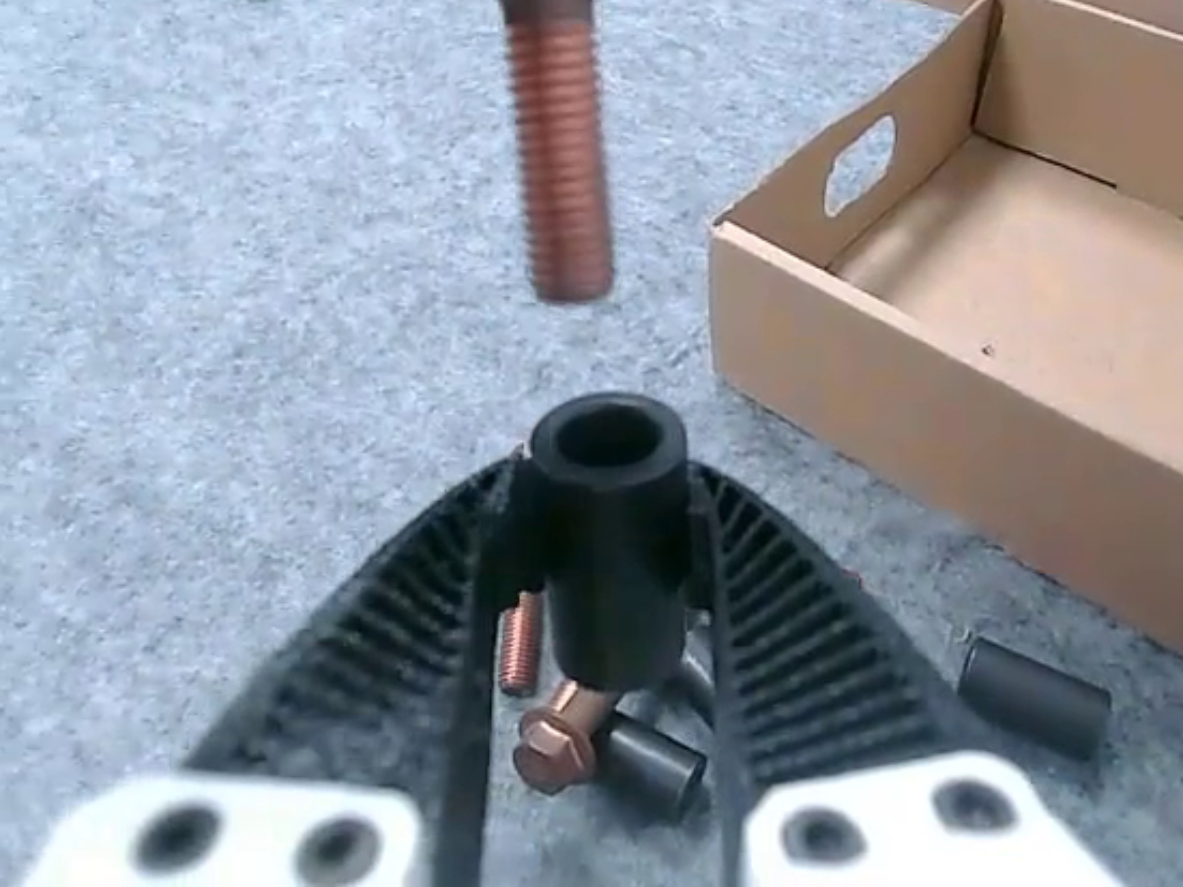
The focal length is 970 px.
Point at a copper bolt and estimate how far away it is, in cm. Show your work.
Position in the image: (555, 757)
Edge pixels: (519, 723), (593, 747)
Size in the image = sqrt((593 - 519)**2 + (747 - 723)**2) = 78 px
Actual size ~ 1.9 cm
Distance = focal length * actual size / size in the image = 970 * 1.9 / 78 = 23.6 cm
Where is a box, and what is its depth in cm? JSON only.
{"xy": [1085, 327], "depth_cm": 33.4}
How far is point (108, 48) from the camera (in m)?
0.543
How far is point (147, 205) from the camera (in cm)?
43.5
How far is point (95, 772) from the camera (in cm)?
25.6
